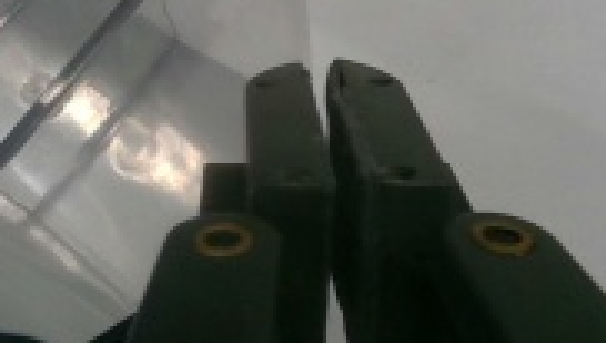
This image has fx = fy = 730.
Q: For my depth test, please say which of point (204, 231) and point (18, 211) is the farther object.
A) point (18, 211)
B) point (204, 231)
A: A)
Q: Point (594, 231) is how far from the camera?
A) 31.7 centimetres
B) 14.7 centimetres
A: B)
Q: In this picture, how far from the camera is point (18, 34)?
A) 17.4 centimetres
B) 4.7 centimetres
C) 9.0 centimetres
A: A)
Q: Estimate the camera's range to point (424, 301).
A) 25.6 centimetres
B) 46.0 centimetres
C) 7.9 centimetres
D) 14.2 centimetres
A: C)
Q: Point (514, 31) — depth?
A) 16.5 centimetres
B) 4.5 centimetres
C) 2.4 centimetres
D) 8.6 centimetres
A: A)
Q: Distance, point (424, 301) to point (514, 31)?
A) 5.9 centimetres
B) 10.3 centimetres
C) 18.0 centimetres
A: B)
